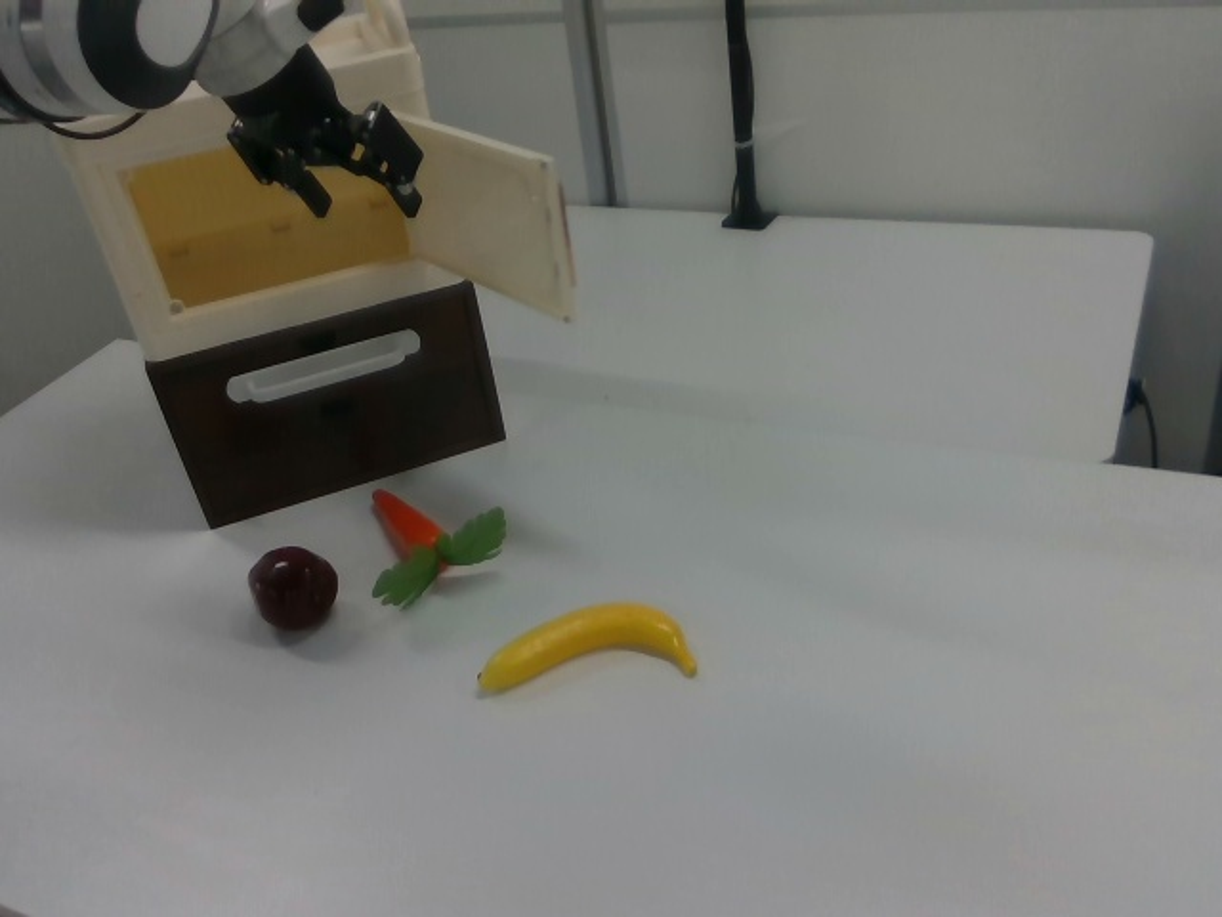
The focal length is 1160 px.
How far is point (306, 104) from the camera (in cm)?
84.8
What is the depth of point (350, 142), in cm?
88.9
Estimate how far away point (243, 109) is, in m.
0.84
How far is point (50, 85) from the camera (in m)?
0.70
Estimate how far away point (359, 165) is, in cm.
90.1
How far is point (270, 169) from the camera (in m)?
0.96
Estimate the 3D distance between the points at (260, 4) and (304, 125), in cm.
9.5
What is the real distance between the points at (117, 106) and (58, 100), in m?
0.04
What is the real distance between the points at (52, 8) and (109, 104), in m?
0.06
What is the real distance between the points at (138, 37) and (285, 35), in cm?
13.7
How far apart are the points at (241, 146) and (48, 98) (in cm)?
22.0
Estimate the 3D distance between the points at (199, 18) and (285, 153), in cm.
19.0
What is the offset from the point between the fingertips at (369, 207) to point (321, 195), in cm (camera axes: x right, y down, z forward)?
-4.3, -1.2, 1.0
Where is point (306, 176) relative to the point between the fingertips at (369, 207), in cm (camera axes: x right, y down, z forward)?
-5.1, -2.3, -0.9
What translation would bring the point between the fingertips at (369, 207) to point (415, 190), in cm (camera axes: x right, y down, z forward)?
4.5, -0.6, -3.8
